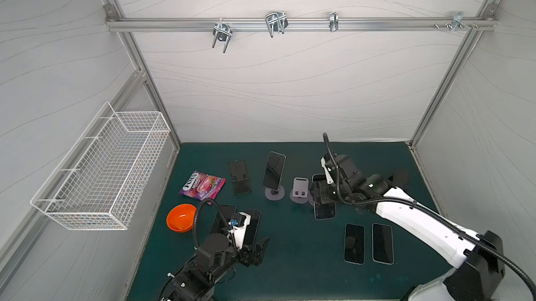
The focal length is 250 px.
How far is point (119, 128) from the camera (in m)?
0.796
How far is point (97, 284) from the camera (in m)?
0.733
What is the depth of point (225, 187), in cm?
108.4
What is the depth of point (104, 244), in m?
0.752
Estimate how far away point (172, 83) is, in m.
1.009
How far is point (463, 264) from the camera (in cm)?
42.6
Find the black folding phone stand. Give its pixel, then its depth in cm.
(238, 169), 102.2 cm
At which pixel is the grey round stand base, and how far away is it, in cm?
(272, 194), 105.4 cm
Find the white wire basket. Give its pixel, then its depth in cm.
(108, 170), 72.4 cm
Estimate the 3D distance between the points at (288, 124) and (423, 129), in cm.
64.2
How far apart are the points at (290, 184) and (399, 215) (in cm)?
53.2
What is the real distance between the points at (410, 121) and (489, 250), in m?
0.871
